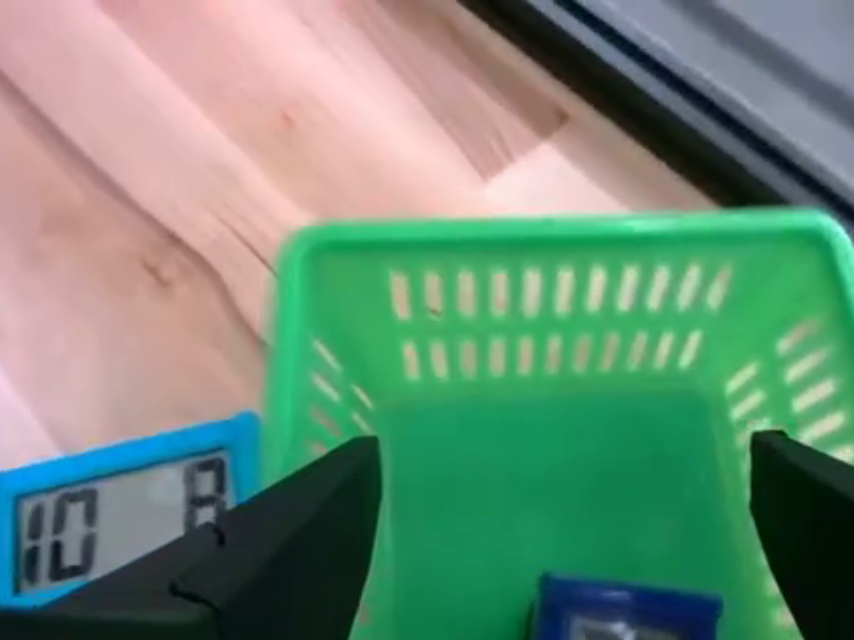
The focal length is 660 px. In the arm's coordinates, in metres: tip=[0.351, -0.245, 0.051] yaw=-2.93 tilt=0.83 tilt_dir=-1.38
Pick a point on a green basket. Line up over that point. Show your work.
Green basket: at (564, 356)
Where the gripper would land: (556, 537)
Offset right in the image: about 0.002 m
Offset up in the image: about 0.041 m
Image right, in the arm's axes = (cos(yaw), sin(yaw)) = (cos(-2.93), sin(-2.93)) = (-0.978, -0.210)
Image up, in the arm's axes = (-sin(yaw), cos(yaw)) = (0.210, -0.978)
Move = offset right * image right + offset up * image up = 0.002 * (-0.978, -0.210) + 0.041 * (0.210, -0.978) = (0.007, -0.041) m
Target = tip + move = (0.351, -0.245) + (0.007, -0.041) = (0.358, -0.286) m
Distance to move = sqrt(0.007^2 + (-0.041)^2) = 0.042 m
Lined up before moving (within 0.02 m)? 0.042 >= 0.02, so no
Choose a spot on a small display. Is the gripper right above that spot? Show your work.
Small display: at (65, 515)
Where the gripper would land: (556, 537)
Offset right in the image: about -0.110 m
Offset up in the image: about 0.000 m
Image right, in the arm's axes = (cos(yaw), sin(yaw)) = (cos(-2.93), sin(-2.93)) = (-0.978, -0.210)
Image up, in the arm's axes = (-sin(yaw), cos(yaw)) = (0.210, -0.978)
Move = offset right * image right + offset up * image up = -0.110 * (-0.978, -0.210) + 0.000 * (0.210, -0.978) = (0.108, 0.023) m
Target = tip + move = (0.351, -0.245) + (0.108, 0.023) = (0.459, -0.222) m
Distance to move = sqrt(0.108^2 + 0.023^2) = 0.110 m
Lined up (within 0.02 m)? 0.110 >= 0.02, so no
